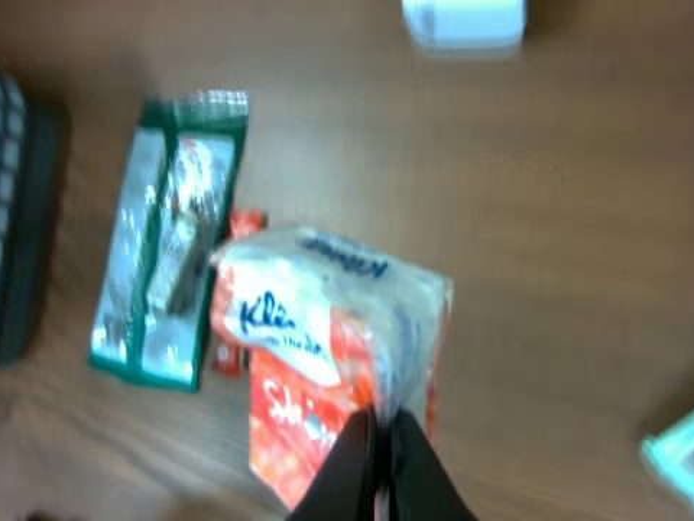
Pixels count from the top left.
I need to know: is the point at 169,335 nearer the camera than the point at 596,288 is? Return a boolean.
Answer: false
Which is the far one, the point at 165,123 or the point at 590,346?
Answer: the point at 165,123
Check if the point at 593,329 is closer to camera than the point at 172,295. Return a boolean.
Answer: true
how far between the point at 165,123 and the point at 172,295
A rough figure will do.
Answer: 18cm
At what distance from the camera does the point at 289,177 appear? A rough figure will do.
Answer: 44cm
